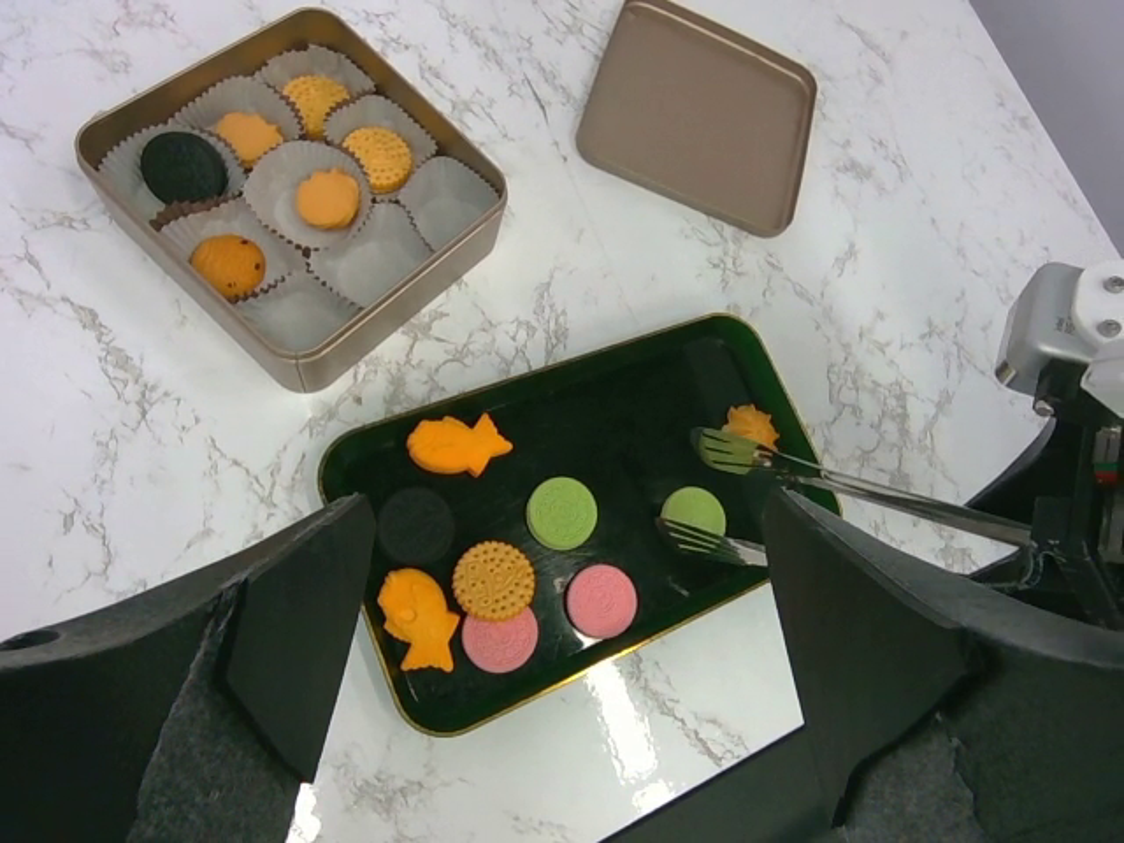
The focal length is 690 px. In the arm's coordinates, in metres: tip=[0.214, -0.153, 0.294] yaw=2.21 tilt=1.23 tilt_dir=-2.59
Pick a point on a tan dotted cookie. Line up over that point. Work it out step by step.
Tan dotted cookie: pixel (494, 578)
Spot straight below the gripper: (453, 606)
Error right in the picture ≈ 0.022 m
Error up in the picture ≈ 0.016 m
Picture right, in the arm's axes = (cos(yaw), sin(yaw)) = (cos(2.21), sin(2.21)) = (-0.597, 0.803)
Picture up, in the arm's axes = (-sin(yaw), cos(yaw)) = (-0.803, -0.597)
Move = error right · picture right + error up · picture up = 0.022 · (-0.597, 0.803) + 0.016 · (-0.803, -0.597) = (-0.026, 0.008) m
Goal = tip + move = (0.214, -0.153) + (-0.026, 0.008) = (0.188, -0.145) m
Length of the move = √((-0.026)² + 0.008²) = 0.027 m
Lined up before the move (within 0.02 m)? 0.027 ≥ 0.02, so no
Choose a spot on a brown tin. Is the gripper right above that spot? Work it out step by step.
Brown tin: pixel (302, 373)
Spot straight below the gripper: (453, 606)
Error right in the picture ≈ -0.095 m
Error up in the picture ≈ 0.125 m
Picture right, in the arm's axes = (cos(yaw), sin(yaw)) = (cos(2.21), sin(2.21)) = (-0.597, 0.803)
Picture up, in the arm's axes = (-sin(yaw), cos(yaw)) = (-0.803, -0.597)
Move = error right · picture right + error up · picture up = -0.095 · (-0.597, 0.803) + 0.125 · (-0.803, -0.597) = (-0.044, -0.151) m
Goal = tip + move = (0.214, -0.153) + (-0.044, -0.151) = (0.170, -0.304) m
Length of the move = √((-0.044)² + (-0.151)²) = 0.157 m
Lined up (within 0.02 m)? 0.157 ≥ 0.02, so no
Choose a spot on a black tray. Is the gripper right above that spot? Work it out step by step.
Black tray: pixel (606, 417)
Spot straight below the gripper: (453, 606)
Error right in the picture ≈ 0.096 m
Error up in the picture ≈ 0.127 m
Picture right, in the arm's axes = (cos(yaw), sin(yaw)) = (cos(2.21), sin(2.21)) = (-0.597, 0.803)
Picture up, in the arm's axes = (-sin(yaw), cos(yaw)) = (-0.803, -0.597)
Move = error right · picture right + error up · picture up = 0.096 · (-0.597, 0.803) + 0.127 · (-0.803, -0.597) = (-0.159, 0.001) m
Goal = tip + move = (0.214, -0.153) + (-0.159, 0.001) = (0.055, -0.152) m
Length of the move = √((-0.159)² + 0.001²) = 0.159 m
Lined up (within 0.02 m)? 0.159 ≥ 0.02, so no
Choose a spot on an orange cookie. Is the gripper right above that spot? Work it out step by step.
Orange cookie: pixel (313, 95)
Spot straight below the gripper: (453, 606)
Error right in the picture ≈ -0.115 m
Error up in the picture ≈ 0.335 m
Picture right, in the arm's axes = (cos(yaw), sin(yaw)) = (cos(2.21), sin(2.21)) = (-0.597, 0.803)
Picture up, in the arm's axes = (-sin(yaw), cos(yaw)) = (-0.803, -0.597)
Move = error right · picture right + error up · picture up = -0.115 · (-0.597, 0.803) + 0.335 · (-0.803, -0.597) = (-0.200, -0.292) m
Goal = tip + move = (0.214, -0.153) + (-0.200, -0.292) = (0.014, -0.445) m
Length of the move = √((-0.200)² + (-0.292)²) = 0.354 m
Lined up (within 0.02 m)? 0.354 ≥ 0.02, so no
